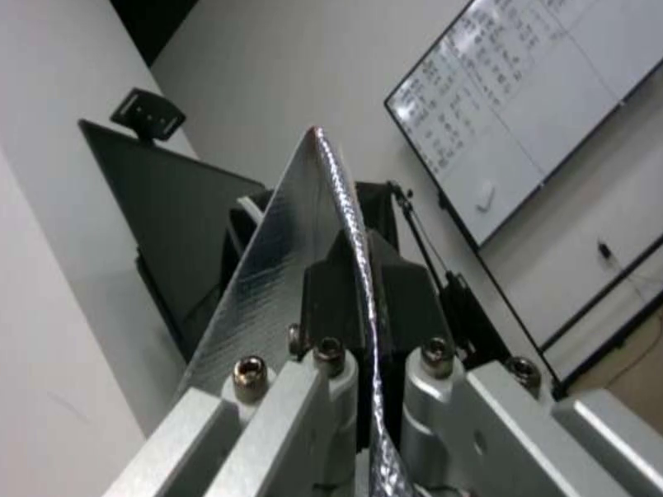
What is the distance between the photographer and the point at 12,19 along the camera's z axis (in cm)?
118.8

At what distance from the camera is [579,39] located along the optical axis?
223.1 cm

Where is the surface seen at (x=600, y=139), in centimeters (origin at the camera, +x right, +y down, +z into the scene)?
(168.5, -51.1, 251.7)

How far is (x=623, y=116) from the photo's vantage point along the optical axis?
2.49 m

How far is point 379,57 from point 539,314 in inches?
65.71

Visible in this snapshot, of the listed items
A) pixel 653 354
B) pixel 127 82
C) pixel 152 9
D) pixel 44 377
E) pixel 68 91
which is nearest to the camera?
pixel 44 377

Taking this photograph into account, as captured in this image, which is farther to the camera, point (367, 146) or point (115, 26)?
point (367, 146)

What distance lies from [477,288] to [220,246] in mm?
2080

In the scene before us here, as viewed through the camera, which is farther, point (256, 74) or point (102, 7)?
point (256, 74)

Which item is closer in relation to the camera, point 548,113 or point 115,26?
point 115,26

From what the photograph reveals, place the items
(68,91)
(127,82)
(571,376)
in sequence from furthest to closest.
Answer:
(571,376) > (127,82) > (68,91)

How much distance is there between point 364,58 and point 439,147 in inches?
30.07

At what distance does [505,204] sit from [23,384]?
7.497 ft

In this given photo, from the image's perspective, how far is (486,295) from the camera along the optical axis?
2.66m

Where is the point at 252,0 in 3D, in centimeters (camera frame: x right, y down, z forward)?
(-58.4, -137.7, 293.3)

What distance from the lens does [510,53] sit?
2.31 metres

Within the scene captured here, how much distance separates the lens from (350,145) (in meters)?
2.81

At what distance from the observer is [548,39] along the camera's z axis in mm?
2264

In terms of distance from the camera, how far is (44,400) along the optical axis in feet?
2.84

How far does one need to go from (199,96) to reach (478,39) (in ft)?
6.61

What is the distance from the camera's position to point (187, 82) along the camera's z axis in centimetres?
309.3

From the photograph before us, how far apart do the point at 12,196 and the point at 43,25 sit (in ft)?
2.23

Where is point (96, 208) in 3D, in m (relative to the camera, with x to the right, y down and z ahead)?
(-0.629, -0.081, 1.058)
